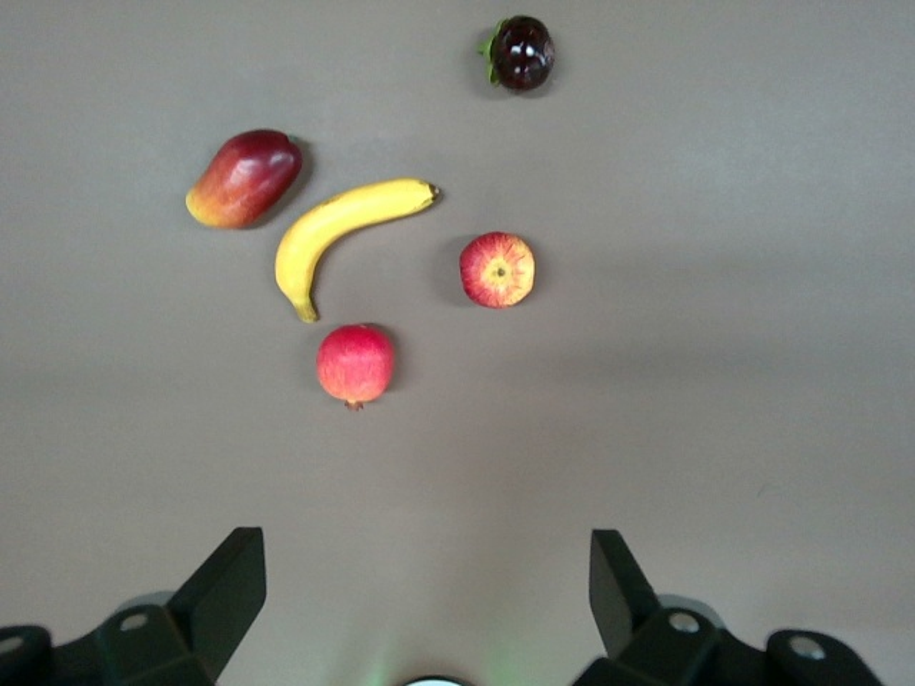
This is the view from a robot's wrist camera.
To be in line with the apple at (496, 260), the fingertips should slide 0.042m to the right.
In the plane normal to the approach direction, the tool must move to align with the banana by 0.082m to the left and 0.166m up.
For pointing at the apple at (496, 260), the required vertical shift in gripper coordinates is up.
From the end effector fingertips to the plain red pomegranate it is 0.389m.
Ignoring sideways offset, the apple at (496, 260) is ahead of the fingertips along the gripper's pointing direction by 0.363m.
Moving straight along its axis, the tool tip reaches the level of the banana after 0.383m.
